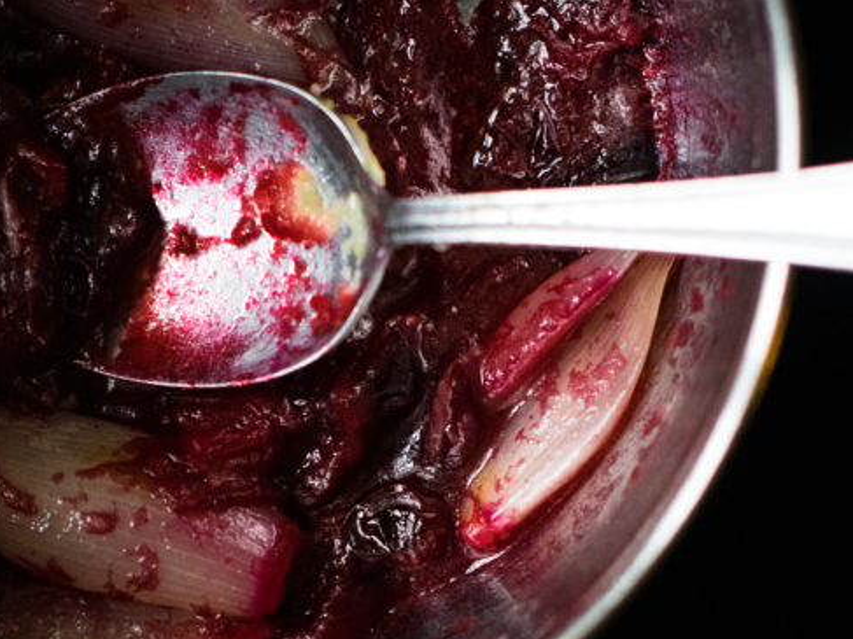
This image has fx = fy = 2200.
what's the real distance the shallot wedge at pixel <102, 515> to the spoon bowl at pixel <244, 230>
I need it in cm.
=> ~4.3 centimetres
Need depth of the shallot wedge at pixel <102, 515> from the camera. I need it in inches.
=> ~11.8 inches
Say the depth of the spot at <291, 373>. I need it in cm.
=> ~30.8 centimetres
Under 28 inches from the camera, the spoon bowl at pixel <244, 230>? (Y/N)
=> Y
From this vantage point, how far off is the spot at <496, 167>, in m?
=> ~0.308 metres
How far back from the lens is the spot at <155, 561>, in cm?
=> ~30.1 centimetres
